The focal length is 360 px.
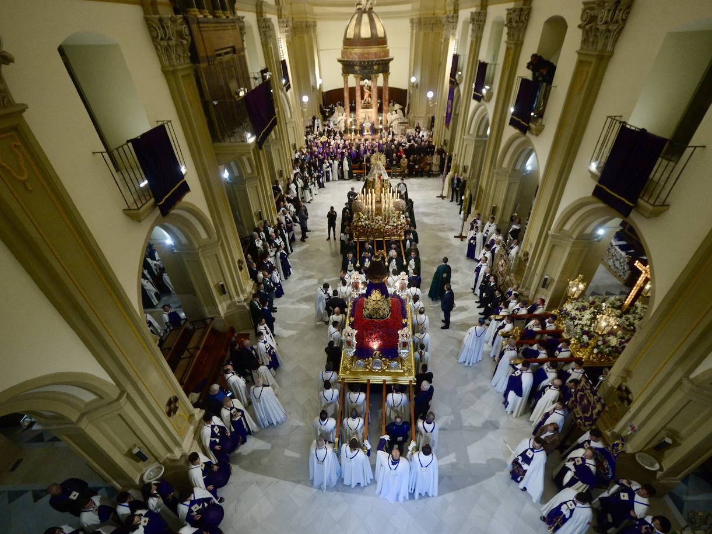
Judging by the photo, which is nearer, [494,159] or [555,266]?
[555,266]

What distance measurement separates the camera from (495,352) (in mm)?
9321

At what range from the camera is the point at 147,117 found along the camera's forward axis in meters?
6.92

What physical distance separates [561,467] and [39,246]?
29.0ft

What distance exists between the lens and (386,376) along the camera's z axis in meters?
8.05

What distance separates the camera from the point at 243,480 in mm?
7137

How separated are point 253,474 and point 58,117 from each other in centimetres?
685

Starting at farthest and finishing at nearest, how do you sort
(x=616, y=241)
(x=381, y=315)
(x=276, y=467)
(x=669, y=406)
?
(x=616, y=241)
(x=381, y=315)
(x=276, y=467)
(x=669, y=406)

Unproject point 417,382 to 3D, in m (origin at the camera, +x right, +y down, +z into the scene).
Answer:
(1.39, 2.59, 8.06)

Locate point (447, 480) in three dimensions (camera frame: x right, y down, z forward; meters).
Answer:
(1.79, 4.14, 6.94)

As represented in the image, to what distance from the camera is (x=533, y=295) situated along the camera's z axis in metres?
10.3

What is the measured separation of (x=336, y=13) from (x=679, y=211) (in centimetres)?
3057

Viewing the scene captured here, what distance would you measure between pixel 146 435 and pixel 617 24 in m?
11.5

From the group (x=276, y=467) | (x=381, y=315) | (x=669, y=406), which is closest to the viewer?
(x=669, y=406)

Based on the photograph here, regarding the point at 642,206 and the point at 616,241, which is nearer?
the point at 642,206

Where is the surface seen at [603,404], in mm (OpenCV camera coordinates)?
(4160, 2315, 5942)

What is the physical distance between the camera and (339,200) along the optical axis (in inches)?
740

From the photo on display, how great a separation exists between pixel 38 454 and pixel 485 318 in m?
11.3

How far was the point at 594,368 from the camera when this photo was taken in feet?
27.4

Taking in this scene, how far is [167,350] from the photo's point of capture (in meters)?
9.22

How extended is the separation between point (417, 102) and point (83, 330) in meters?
26.0

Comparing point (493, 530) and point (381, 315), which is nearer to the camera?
point (493, 530)

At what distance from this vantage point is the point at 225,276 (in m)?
9.85
